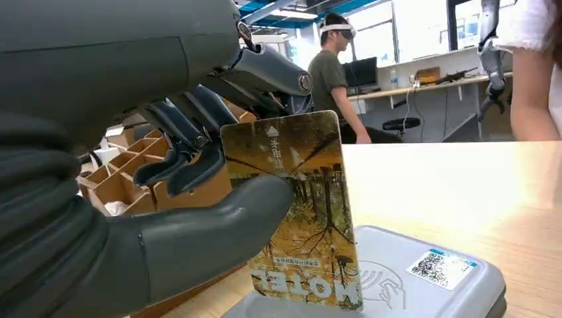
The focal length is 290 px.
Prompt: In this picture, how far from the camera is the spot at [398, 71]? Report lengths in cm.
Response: roughly 253.4 centimeters

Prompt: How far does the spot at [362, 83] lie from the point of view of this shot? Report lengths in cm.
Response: roughly 275.9 centimeters

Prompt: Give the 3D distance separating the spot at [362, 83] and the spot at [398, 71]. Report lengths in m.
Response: roughly 0.354 meters

